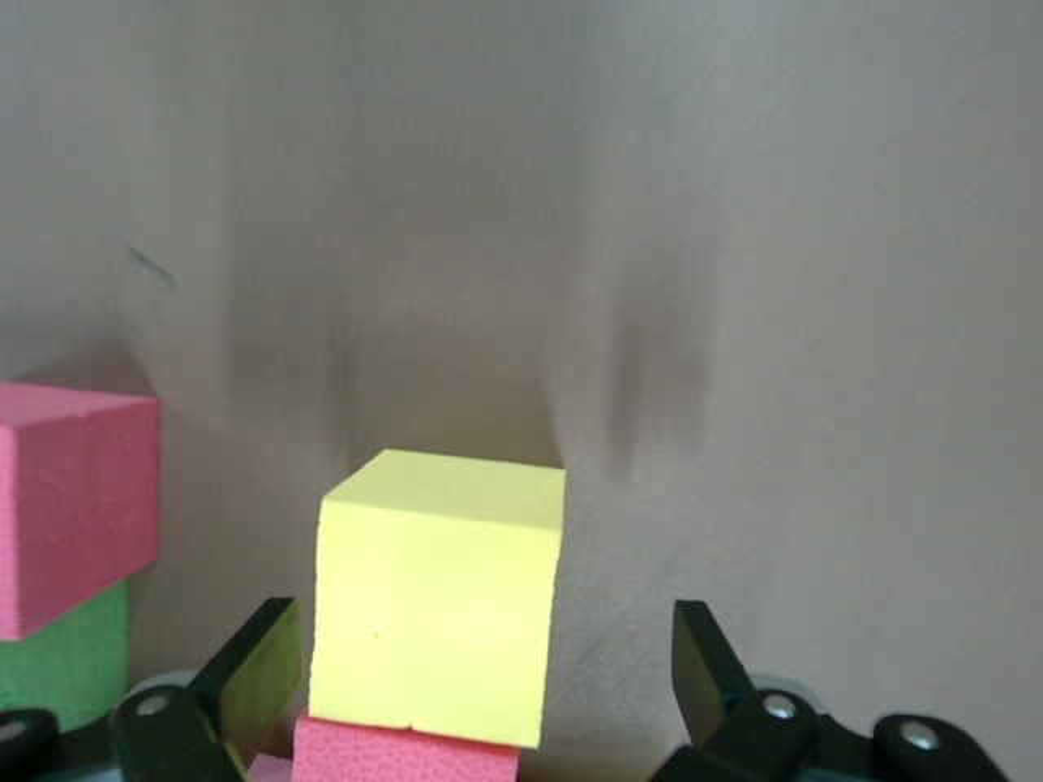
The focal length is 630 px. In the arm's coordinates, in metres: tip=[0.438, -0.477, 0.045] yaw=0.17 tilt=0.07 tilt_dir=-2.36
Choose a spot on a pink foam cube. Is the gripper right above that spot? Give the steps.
Pink foam cube: at (77, 448)
Going straight down, the gripper lands at: (487, 636)
Error right in the image ~ -0.124 m
Error up in the image ~ 0.047 m
Image right, in the arm's axes = (cos(yaw), sin(yaw)) = (cos(0.17), sin(0.17)) = (0.986, 0.169)
Image up, in the arm's axes = (-sin(yaw), cos(yaw)) = (-0.169, 0.986)
Move = error right * image right + error up * image up = -0.124 * (0.986, 0.169) + 0.047 * (-0.169, 0.986) = (-0.130, 0.025) m
New position = tip + move = (0.438, -0.477) + (-0.130, 0.025) = (0.308, -0.452) m
Length of the move = sqrt((-0.130)**2 + 0.025**2) = 0.132 m
Lined up (within 0.02 m)? 0.132 >= 0.02, so no
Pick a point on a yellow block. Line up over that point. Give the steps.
Yellow block: at (440, 546)
Going straight down, the gripper lands at: (487, 636)
Error right in the image ~ -0.011 m
Error up in the image ~ 0.027 m
Image right, in the arm's axes = (cos(yaw), sin(yaw)) = (cos(0.17), sin(0.17)) = (0.986, 0.169)
Image up, in the arm's axes = (-sin(yaw), cos(yaw)) = (-0.169, 0.986)
Move = error right * image right + error up * image up = -0.011 * (0.986, 0.169) + 0.027 * (-0.169, 0.986) = (-0.015, 0.025) m
New position = tip + move = (0.438, -0.477) + (-0.015, 0.025) = (0.423, -0.452) m
Length of the move = sqrt((-0.015)**2 + 0.025**2) = 0.029 m
Lined up already (within 0.02 m)? 0.029 >= 0.02, so no
